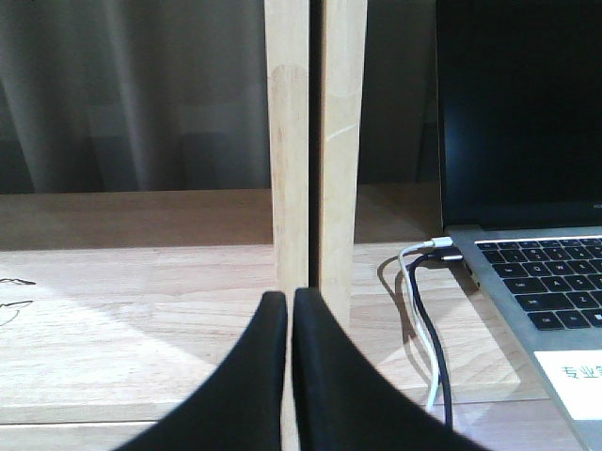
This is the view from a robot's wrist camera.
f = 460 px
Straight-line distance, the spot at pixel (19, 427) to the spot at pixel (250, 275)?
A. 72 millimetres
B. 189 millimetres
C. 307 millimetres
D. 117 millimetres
B
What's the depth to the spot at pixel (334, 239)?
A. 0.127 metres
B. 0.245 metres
B
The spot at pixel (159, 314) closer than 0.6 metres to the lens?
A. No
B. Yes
B
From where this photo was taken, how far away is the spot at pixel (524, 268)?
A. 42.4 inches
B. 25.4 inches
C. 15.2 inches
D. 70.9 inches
C
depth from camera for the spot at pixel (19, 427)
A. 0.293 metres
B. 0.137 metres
A
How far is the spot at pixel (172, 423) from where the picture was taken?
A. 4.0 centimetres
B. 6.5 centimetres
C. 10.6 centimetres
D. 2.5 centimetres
B
